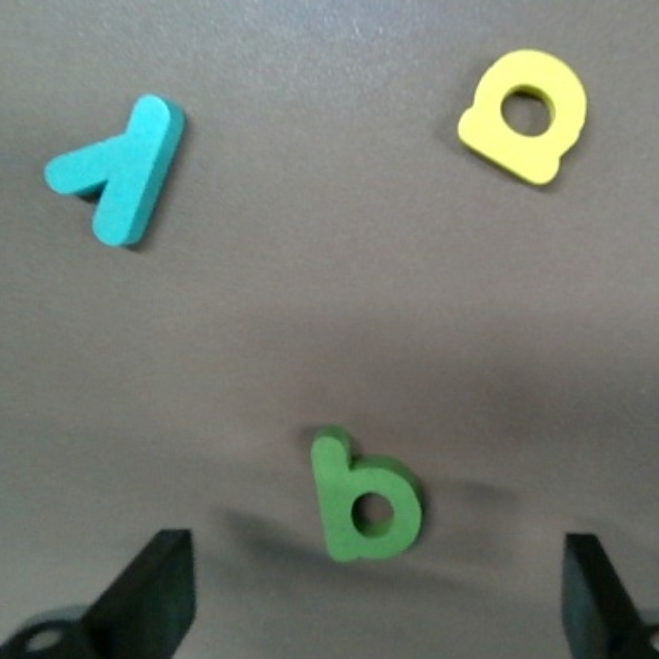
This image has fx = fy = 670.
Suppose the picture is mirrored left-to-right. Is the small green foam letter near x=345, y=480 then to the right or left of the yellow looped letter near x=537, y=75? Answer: right
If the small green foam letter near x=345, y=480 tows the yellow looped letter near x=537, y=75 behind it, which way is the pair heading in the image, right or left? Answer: left
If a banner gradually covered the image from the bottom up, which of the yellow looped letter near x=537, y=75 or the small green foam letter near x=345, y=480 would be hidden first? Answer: the small green foam letter
